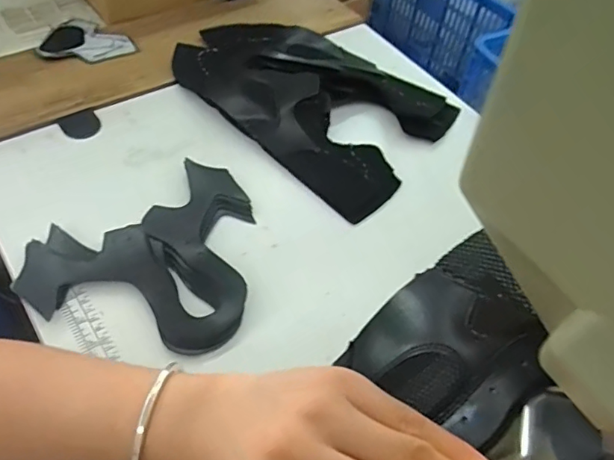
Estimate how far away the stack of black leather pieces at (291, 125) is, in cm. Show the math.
Opposite edges: (200, 31), (397, 189)
Physical span: about 30.4 cm
Apparent span = sqrt((397 - 200)^2 + (189 - 31)^2) = 253 px
Focal length: about 520 px
Distance = focal length * physical span / apparent span = 520 * 30.4 / 253 = 62.5 cm
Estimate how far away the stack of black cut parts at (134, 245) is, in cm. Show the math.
Opposite edges: (12, 285), (246, 284)
Physical span: about 21.9 cm
Apparent span = sqrt((246 - 12)^2 + (285 - 284)^2) = 234 px
Distance = focal length * physical span / apparent span = 520 * 21.9 / 234 = 48.7 cm
